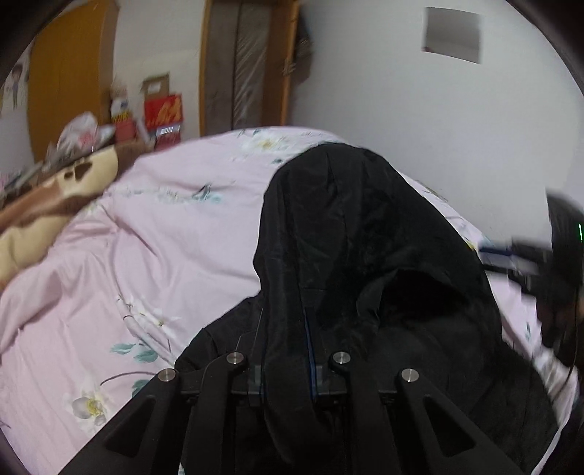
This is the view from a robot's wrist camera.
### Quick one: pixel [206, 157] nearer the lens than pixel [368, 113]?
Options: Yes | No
Yes

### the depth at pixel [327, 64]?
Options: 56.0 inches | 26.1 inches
56.0 inches

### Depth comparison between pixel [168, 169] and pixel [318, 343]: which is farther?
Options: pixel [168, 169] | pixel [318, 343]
pixel [168, 169]

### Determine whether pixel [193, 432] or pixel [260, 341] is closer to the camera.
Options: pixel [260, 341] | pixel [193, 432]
pixel [193, 432]

